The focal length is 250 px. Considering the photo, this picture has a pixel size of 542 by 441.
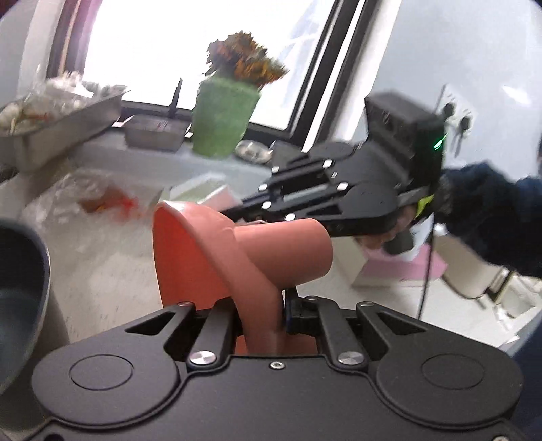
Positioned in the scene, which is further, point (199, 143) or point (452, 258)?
point (452, 258)

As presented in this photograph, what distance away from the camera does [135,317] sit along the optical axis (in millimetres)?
249

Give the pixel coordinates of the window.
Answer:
(190,44)

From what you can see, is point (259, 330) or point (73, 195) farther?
point (73, 195)

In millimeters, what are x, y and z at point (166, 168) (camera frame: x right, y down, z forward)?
(-212, -103, 443)

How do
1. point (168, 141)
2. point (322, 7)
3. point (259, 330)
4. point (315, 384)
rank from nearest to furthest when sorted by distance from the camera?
point (315, 384) → point (259, 330) → point (168, 141) → point (322, 7)

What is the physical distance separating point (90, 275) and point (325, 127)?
22.64 inches

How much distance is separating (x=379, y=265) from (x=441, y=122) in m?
0.330

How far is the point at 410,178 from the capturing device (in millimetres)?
178

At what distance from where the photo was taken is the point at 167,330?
0.236 ft

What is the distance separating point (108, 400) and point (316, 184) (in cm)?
22.5

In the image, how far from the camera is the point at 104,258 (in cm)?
30.2

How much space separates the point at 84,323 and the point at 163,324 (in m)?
0.232

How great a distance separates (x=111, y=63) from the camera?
0.460 m

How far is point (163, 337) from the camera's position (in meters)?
0.067

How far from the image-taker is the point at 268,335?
0.318 ft

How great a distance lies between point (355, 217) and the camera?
17.1 cm

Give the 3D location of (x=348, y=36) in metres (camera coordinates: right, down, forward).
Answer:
(0.177, -0.468, 0.490)
